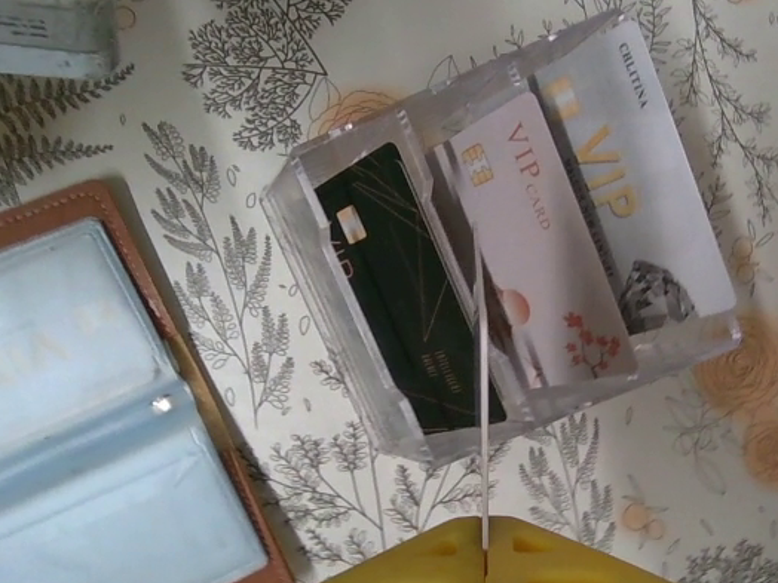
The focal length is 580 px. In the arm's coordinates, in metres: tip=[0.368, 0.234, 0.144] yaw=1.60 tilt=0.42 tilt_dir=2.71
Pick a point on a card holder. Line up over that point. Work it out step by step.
Card holder: at (137, 545)
Going straight down, the gripper lands at: (419, 416)
Error right in the picture ≈ -0.094 m
Error up in the picture ≈ -0.043 m
Picture right, in the arm's axes = (cos(yaw), sin(yaw)) = (cos(1.60), sin(1.60)) = (-0.029, 1.000)
Picture up, in the arm's axes = (-sin(yaw), cos(yaw)) = (-1.000, -0.029)
Move = error right × picture right + error up × picture up = -0.094 × (-0.029, 1.000) + (-0.043) × (-1.000, -0.029) = (0.046, -0.093) m
New position = tip + move = (0.368, 0.234) + (0.046, -0.093) = (0.414, 0.141) m
Length of the move = √(0.046² + (-0.093)²) = 0.104 m
Lined up already (within 0.02 m)? 0.104 ≥ 0.02, so no
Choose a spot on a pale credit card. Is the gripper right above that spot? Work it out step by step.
Pale credit card: at (504, 166)
Going straight down, the gripper lands at: (419, 416)
Error right in the picture ≈ 0.024 m
Error up in the picture ≈ 0.077 m
Picture right, in the arm's axes = (cos(yaw), sin(yaw)) = (cos(1.60), sin(1.60)) = (-0.029, 1.000)
Picture up, in the arm's axes = (-sin(yaw), cos(yaw)) = (-1.000, -0.029)
Move = error right × picture right + error up × picture up = 0.024 × (-0.029, 1.000) + 0.077 × (-1.000, -0.029) = (-0.078, 0.022) m
New position = tip + move = (0.368, 0.234) + (-0.078, 0.022) = (0.290, 0.256) m
Length of the move = √((-0.078)² + 0.022²) = 0.081 m
Lined up (within 0.02 m)? 0.081 ≥ 0.02, so no
